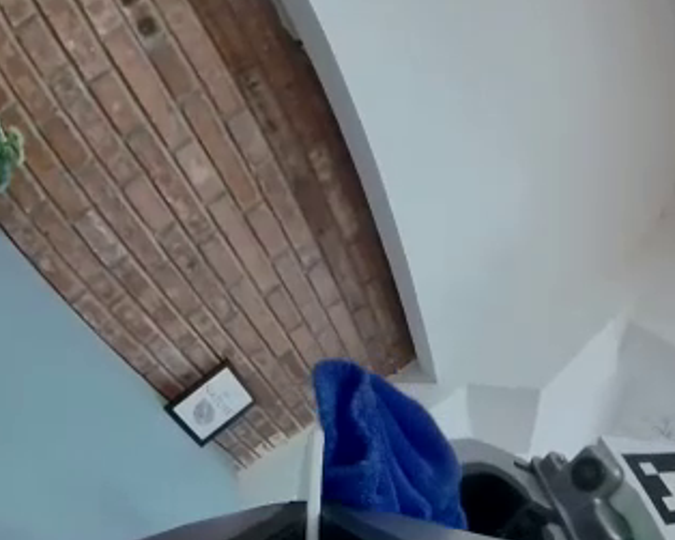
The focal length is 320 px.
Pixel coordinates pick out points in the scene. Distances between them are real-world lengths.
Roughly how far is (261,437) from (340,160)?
31.61 inches

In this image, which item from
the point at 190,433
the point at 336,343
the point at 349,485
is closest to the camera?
the point at 349,485

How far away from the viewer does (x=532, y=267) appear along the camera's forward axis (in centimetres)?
91.0

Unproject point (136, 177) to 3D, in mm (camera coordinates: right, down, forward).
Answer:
(-373, -191, 559)

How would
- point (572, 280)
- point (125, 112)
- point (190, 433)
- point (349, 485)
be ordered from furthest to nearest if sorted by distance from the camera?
point (572, 280), point (190, 433), point (125, 112), point (349, 485)

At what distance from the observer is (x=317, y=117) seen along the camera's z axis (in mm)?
675

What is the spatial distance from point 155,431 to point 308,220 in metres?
0.58

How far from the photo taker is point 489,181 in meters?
0.74

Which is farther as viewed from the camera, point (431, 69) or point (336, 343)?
point (336, 343)

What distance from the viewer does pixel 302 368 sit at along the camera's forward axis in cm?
86.3

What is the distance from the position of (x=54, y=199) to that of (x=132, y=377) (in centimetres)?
41.6

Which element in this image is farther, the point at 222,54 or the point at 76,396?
the point at 222,54

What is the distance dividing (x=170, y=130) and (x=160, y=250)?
236mm

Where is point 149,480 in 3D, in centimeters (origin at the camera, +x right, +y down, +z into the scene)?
(-34.3, 37.1, 44.8)

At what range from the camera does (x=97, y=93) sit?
484 mm

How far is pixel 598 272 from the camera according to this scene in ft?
3.60

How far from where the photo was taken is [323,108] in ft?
2.21

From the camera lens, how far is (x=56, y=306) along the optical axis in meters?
0.51

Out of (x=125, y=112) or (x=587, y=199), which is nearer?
(x=125, y=112)

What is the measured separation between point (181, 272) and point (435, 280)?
1.879ft

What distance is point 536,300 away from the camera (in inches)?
38.47

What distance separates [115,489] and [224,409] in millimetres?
393

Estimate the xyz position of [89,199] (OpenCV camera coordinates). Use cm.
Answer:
(-46.1, -15.6, 52.7)
